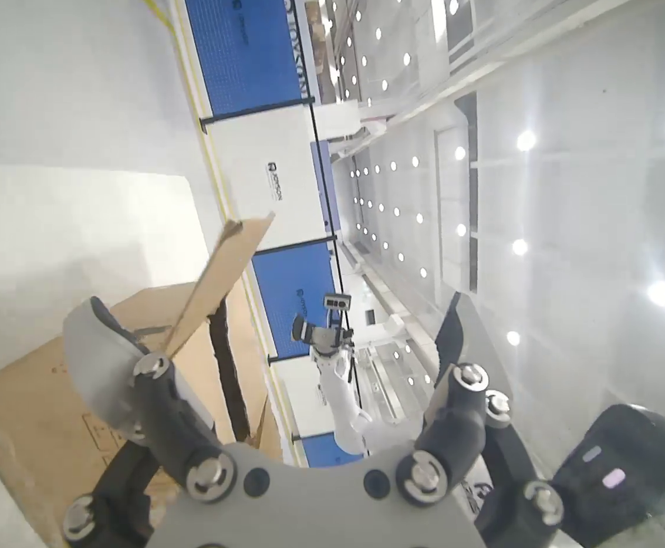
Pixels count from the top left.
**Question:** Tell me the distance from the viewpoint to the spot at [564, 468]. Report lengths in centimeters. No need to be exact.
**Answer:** 51 centimeters

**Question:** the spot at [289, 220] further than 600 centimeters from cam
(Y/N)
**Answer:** N

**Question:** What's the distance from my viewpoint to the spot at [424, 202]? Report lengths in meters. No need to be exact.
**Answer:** 7.77 meters

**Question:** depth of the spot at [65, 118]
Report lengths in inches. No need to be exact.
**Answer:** 39 inches

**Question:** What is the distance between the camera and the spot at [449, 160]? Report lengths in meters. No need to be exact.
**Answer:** 6.81 meters

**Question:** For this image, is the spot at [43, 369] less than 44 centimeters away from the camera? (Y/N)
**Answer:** Y

